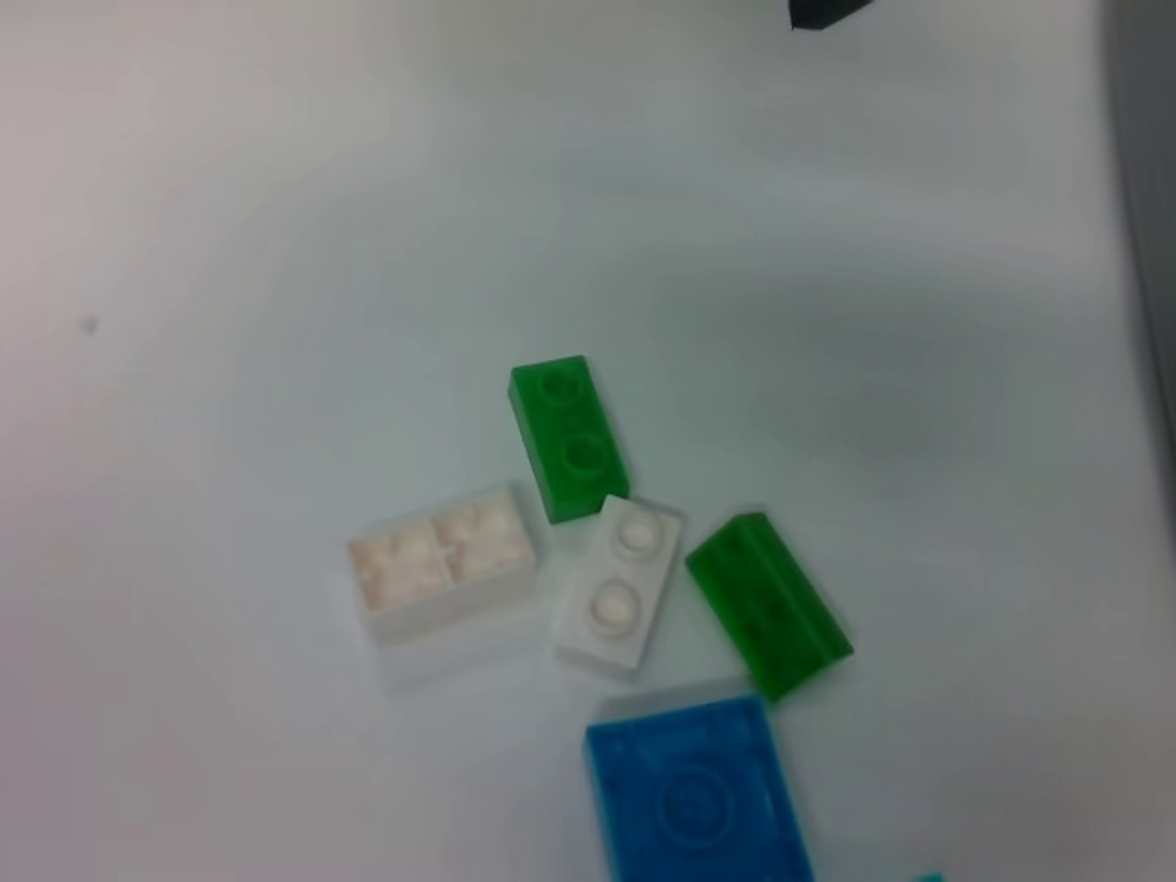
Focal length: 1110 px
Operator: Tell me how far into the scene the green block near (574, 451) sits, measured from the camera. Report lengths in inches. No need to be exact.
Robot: 9
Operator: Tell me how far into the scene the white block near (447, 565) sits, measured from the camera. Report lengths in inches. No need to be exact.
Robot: 8
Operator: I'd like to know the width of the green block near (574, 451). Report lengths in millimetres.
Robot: 17
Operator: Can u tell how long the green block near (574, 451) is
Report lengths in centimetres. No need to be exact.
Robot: 3
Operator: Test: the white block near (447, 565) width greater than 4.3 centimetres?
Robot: nope
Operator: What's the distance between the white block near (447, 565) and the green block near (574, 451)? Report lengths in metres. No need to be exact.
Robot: 0.03
